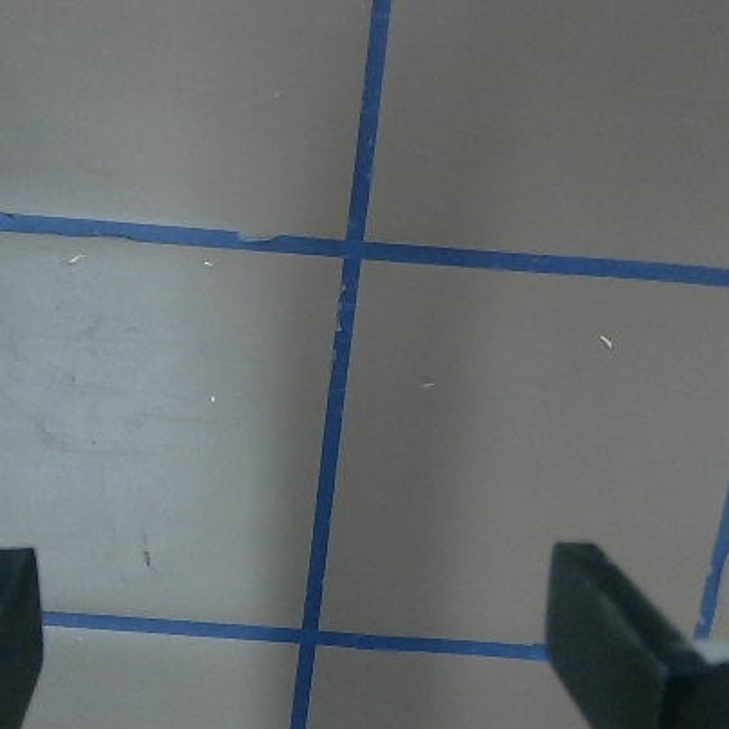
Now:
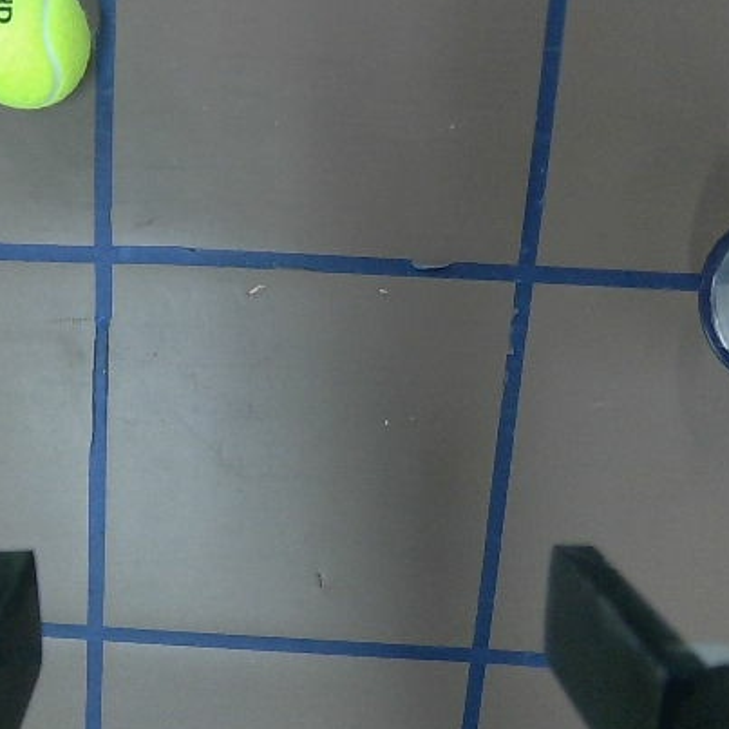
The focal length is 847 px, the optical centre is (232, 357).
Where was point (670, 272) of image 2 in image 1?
[498, 251]
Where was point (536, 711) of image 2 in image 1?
[367, 693]
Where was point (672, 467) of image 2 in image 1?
[501, 450]
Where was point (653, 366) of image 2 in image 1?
[483, 347]
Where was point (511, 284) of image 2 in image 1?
[338, 260]
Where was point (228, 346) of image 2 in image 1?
[49, 316]
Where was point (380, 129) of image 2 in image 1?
[203, 95]
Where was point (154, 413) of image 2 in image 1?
out of view
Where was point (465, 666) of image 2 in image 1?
[295, 647]
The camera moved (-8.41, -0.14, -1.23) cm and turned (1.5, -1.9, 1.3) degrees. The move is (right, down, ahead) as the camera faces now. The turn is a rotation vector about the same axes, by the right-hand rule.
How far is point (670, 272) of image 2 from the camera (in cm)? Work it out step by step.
In image 1: (498, 251)
Lens distortion: small
With the camera's turn undone = (498, 251) rotated by (-1.5, 1.9, -1.3) degrees = (526, 266)
Disparity in x = 526 - 670 = -144 px
Pixels from centre = 526 - 232 = 294 px
Depth = (focal length * move right - pixels from centre * move ahead) / disparity = (847 * (-8.41) - 294 * (-1.23)) / (-144) = (-7123.27 - (-361.62)) / (-144) = -6761.65 / (-144) = 47.0 cm
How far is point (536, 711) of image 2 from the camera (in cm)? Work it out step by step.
In image 1: (367, 693)
Lens distortion: small
With the camera's turn undone = (367, 693) rotated by (-1.5, 1.9, -1.3) degrees = (406, 718)
Disparity in x = 406 - 536 = -130 px
Pixels from centre = 406 - 232 = 174 px
Depth = (focal length * move right - pixels from centre * move ahead) / disparity = (847 * (-8.41) - 174 * (-1.23)) / (-130) = (-7123.27 - (-214.02)) / (-130) = -6909.25 / (-130) = 53.1 cm
